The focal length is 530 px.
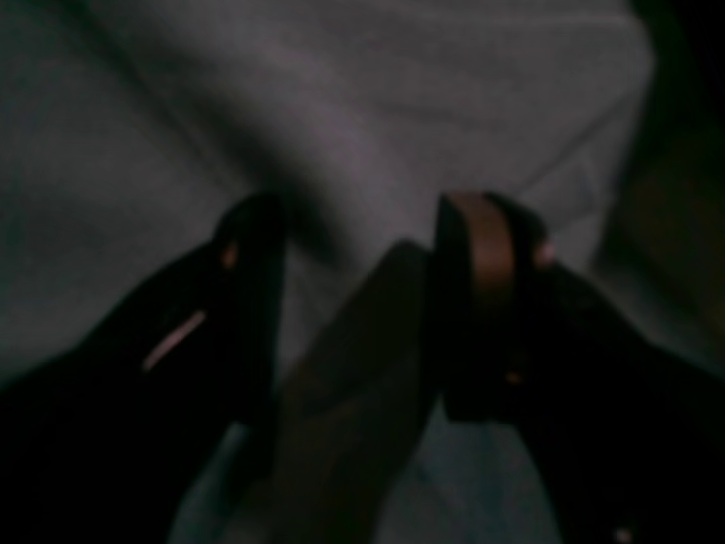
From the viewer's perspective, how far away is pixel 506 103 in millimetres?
118

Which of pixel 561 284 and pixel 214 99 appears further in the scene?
pixel 214 99

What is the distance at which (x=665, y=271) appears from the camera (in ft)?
0.41

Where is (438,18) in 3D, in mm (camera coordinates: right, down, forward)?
(16, -54, 114)

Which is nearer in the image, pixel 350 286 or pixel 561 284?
pixel 561 284

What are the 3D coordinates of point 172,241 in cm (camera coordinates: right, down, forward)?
(-3.9, -0.6, 11.0)

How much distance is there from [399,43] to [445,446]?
0.09m

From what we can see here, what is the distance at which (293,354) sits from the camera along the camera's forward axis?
0.12 metres

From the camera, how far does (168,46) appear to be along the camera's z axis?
106 millimetres

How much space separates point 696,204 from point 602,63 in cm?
4.2

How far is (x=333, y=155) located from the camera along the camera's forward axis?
11.2 centimetres

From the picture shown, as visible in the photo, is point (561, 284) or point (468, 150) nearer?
point (561, 284)

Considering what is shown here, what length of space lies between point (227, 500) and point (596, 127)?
119 millimetres

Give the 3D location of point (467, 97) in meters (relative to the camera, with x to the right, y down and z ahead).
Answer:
(0.023, -0.038, 0.116)

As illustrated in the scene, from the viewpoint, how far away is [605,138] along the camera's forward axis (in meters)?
0.12

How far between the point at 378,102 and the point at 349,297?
0.138ft

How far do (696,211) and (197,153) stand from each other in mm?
117

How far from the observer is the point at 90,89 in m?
0.10

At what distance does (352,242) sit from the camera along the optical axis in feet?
0.38

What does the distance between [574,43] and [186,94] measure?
0.280 ft

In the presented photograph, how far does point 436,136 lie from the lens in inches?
4.56
